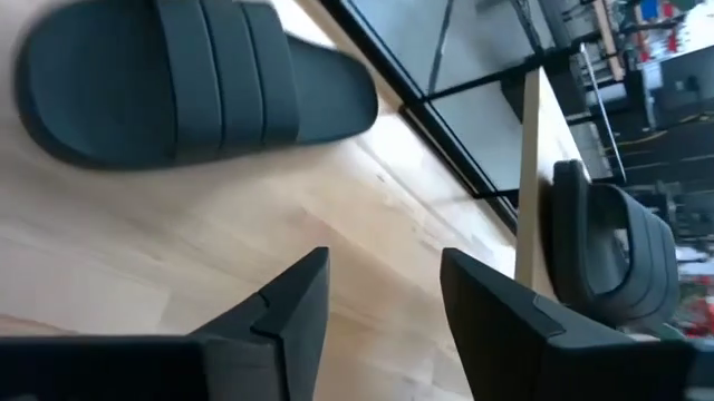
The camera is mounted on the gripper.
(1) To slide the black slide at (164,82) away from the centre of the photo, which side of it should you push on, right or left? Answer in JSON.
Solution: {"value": "right"}
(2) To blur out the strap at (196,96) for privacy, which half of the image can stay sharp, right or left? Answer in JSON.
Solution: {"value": "right"}
